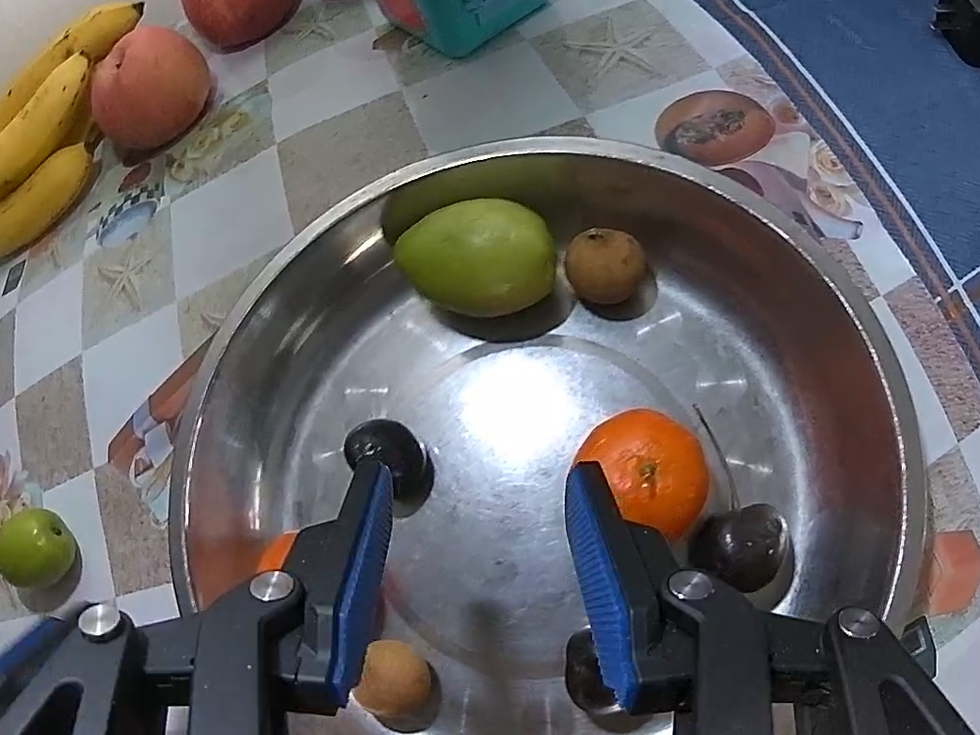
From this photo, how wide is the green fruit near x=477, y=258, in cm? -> 5
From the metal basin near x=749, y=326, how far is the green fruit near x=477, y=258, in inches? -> 4
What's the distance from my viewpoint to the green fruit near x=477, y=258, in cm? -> 18
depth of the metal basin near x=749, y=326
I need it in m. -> 0.18
